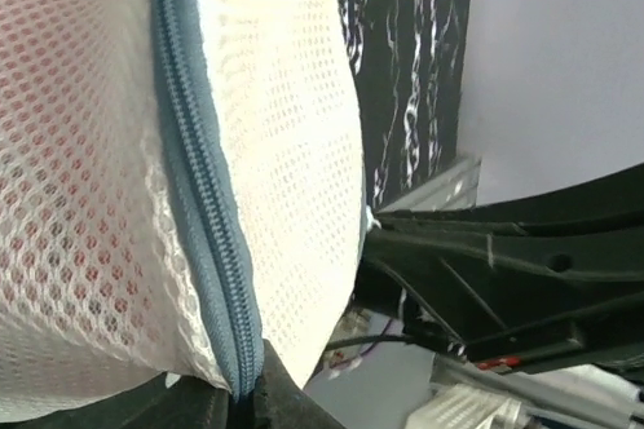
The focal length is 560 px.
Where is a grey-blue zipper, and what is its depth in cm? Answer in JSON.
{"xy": [204, 206], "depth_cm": 10.2}
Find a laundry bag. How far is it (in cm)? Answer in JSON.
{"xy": [52, 173], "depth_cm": 12.2}
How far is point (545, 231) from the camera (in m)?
0.225
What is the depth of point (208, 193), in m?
0.103
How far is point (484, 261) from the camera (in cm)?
22.7
